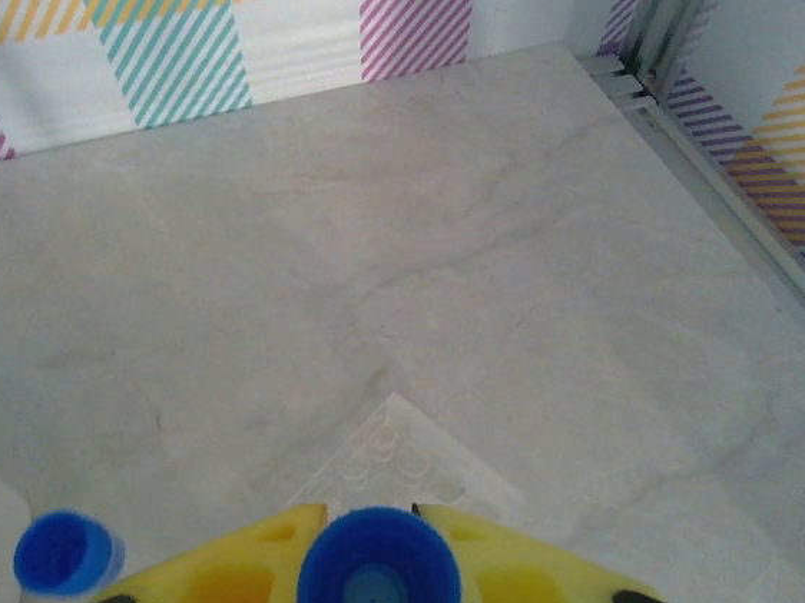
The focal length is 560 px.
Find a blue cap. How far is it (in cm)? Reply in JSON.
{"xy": [380, 585], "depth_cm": 6.8}
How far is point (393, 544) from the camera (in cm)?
6.7
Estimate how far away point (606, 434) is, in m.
0.290
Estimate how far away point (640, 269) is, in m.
0.345
